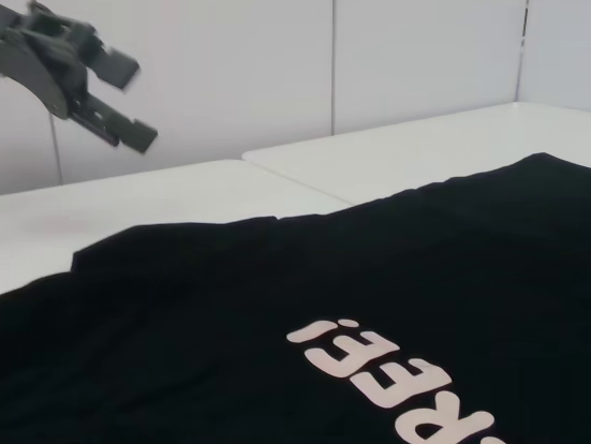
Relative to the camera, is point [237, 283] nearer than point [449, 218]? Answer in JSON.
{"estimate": true}
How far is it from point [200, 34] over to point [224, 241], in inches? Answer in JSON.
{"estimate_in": 14.6}
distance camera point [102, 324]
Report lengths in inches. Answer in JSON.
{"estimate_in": 17.2}
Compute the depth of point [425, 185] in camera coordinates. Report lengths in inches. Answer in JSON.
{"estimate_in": 28.9}
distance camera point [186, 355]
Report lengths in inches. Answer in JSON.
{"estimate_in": 15.8}
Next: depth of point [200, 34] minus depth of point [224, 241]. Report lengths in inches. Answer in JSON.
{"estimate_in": 10.3}
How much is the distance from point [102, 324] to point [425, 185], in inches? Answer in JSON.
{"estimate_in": 16.5}
